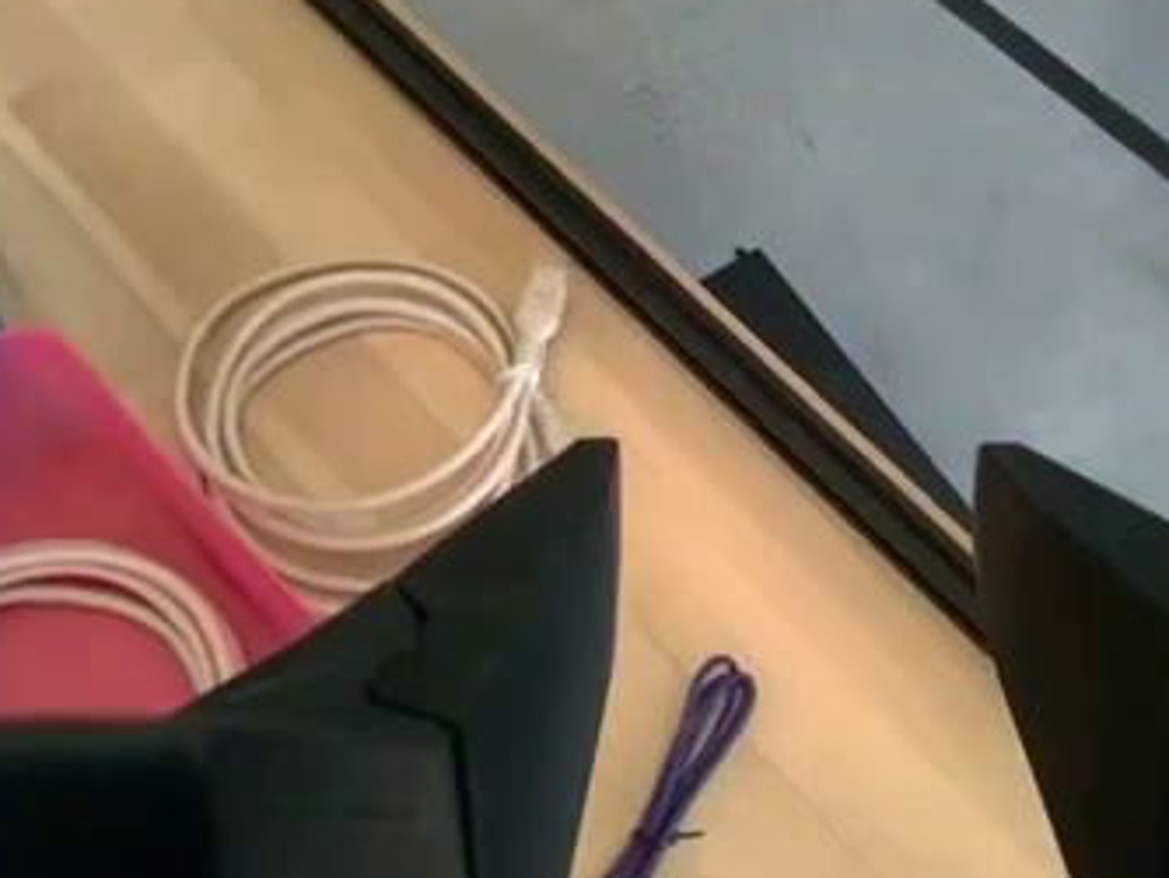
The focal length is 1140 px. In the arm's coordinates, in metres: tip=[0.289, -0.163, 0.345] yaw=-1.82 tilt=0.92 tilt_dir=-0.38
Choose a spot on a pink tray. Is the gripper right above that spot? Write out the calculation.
Pink tray: pixel (1, 452)
Where the gripper would land: (560, 851)
Offset right in the picture ≈ -0.224 m
Offset up in the picture ≈ 0.131 m
Picture right, in the arm's axes = (cos(yaw), sin(yaw)) = (cos(-1.82), sin(-1.82)) = (-0.247, -0.969)
Picture up, in the arm's axes = (-sin(yaw), cos(yaw)) = (0.969, -0.247)
Move = offset right × picture right + offset up × picture up = -0.224 × (-0.247, -0.969) + 0.131 × (0.969, -0.247) = (0.182, 0.185) m
New position = tip + move = (0.289, -0.163) + (0.182, 0.185) = (0.471, 0.022) m
Length of the move = √(0.182² + 0.185²) = 0.260 m
Lined up (within 0.02 m)? 0.260 ≥ 0.02, so no
